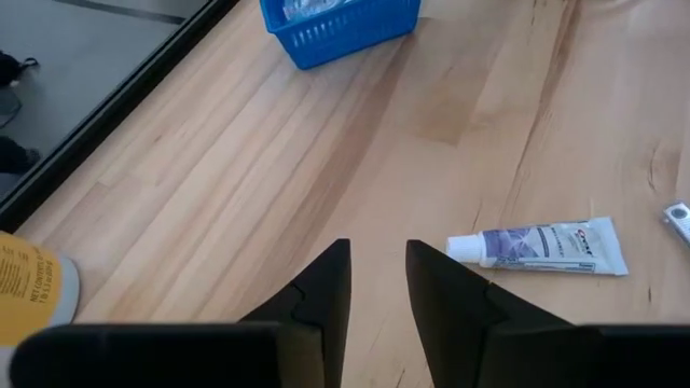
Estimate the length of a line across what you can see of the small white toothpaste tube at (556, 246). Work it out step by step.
Actual size ≈ 10.2 cm
Edges: (447, 246), (620, 246)
Size in pixels = 620 − 447 = 173 px
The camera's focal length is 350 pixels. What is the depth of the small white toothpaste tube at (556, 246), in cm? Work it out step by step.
Depth = focal length × actual size / size in pixels = 350 × 10.2 / 173 = 20.6 cm
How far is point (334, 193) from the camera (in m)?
0.27
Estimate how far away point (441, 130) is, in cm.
28.2
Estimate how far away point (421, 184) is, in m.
0.26
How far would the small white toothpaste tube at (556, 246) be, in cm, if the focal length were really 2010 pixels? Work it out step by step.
Depth = focal length × actual size / size in pixels = 2010 × 10.2 / 173 = 118.5 cm
